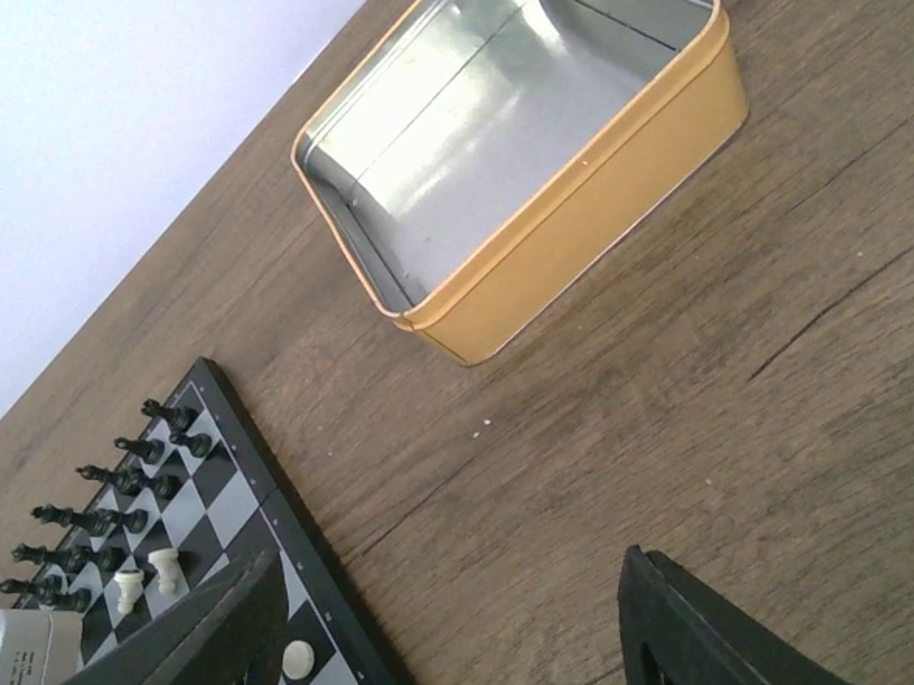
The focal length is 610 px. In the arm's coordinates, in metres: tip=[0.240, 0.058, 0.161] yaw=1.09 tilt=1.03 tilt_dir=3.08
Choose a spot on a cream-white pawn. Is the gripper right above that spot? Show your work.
Cream-white pawn: pixel (162, 559)
Where the gripper would land: (700, 634)
Gap right in the picture: about -0.275 m
Gap up in the picture: about 0.044 m
Picture right, in the arm's axes = (cos(yaw), sin(yaw)) = (cos(1.09), sin(1.09)) = (0.462, 0.887)
Picture up, in the arm's axes = (-sin(yaw), cos(yaw)) = (-0.887, 0.462)
Move = gap right * picture right + gap up * picture up = -0.275 * (0.462, 0.887) + 0.044 * (-0.887, 0.462) = (-0.166, -0.224) m
Target = tip + move = (0.240, 0.058) + (-0.166, -0.224) = (0.074, -0.166) m
Distance to move = sqrt((-0.166)^2 + (-0.224)^2) = 0.279 m
Lined up (within 0.02 m)? 0.279 >= 0.02, so no
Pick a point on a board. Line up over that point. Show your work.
Board: pixel (235, 505)
Where the gripper would land: (700, 634)
Gap right in the picture: about -0.232 m
Gap up in the picture: about 0.072 m
Picture right, in the arm's axes = (cos(yaw), sin(yaw)) = (cos(1.09), sin(1.09)) = (0.462, 0.887)
Picture up, in the arm's axes = (-sin(yaw), cos(yaw)) = (-0.887, 0.462)
Move = gap right * picture right + gap up * picture up = -0.232 * (0.462, 0.887) + 0.072 * (-0.887, 0.462) = (-0.171, -0.173) m
Target = tip + move = (0.240, 0.058) + (-0.171, -0.173) = (0.069, -0.115) m
Distance to move = sqrt((-0.171)^2 + (-0.173)^2) = 0.243 m
Lined up before moving (within 0.02 m)? 0.243 >= 0.02, so no
